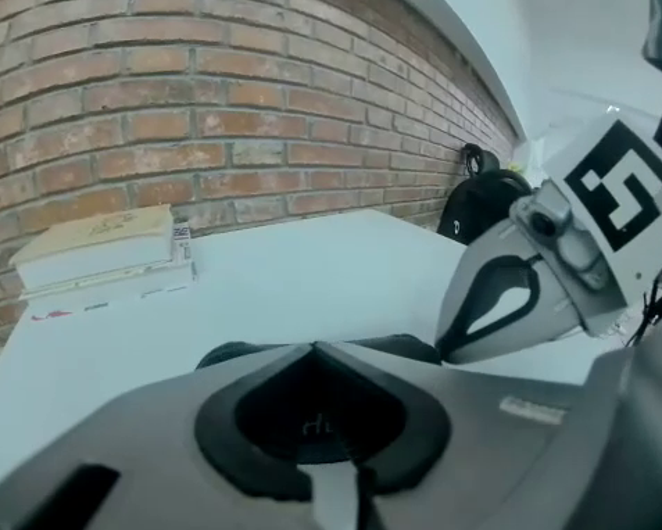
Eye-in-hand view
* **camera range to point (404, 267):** 34.9 cm.
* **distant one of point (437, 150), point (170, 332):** Point (437, 150).
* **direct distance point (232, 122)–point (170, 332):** 36.3 cm.
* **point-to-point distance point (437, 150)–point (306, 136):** 65.6 cm.
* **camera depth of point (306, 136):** 41.5 cm.
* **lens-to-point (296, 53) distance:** 30.6 cm.
